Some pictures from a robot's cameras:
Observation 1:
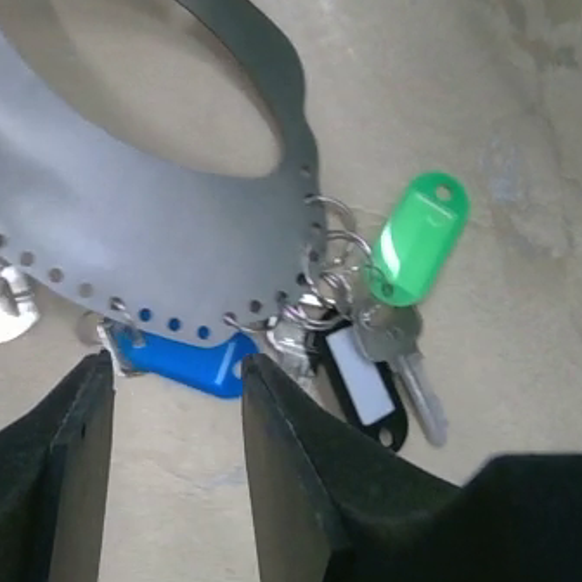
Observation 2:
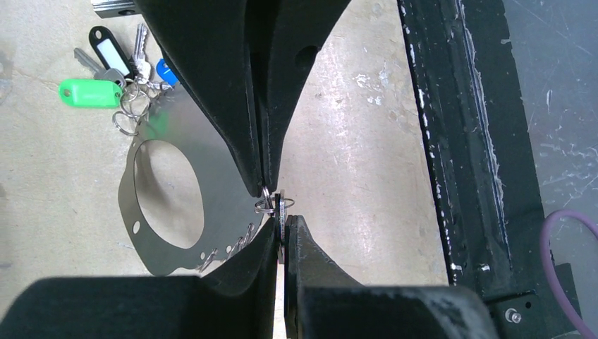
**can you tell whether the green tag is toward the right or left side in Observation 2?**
left

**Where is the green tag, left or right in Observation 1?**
right

